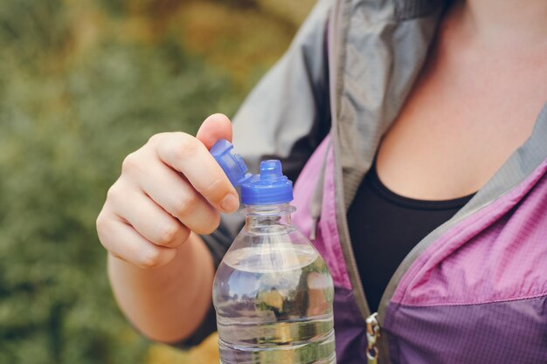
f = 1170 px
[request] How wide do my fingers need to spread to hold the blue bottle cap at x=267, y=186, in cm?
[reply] 2.9 cm, roughly.
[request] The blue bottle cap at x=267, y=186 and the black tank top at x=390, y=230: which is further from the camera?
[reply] That's the black tank top.
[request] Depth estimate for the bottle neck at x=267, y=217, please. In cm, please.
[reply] It's roughly 72.7 cm from the lens.
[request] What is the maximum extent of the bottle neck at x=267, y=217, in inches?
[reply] Probably 1.1 in.
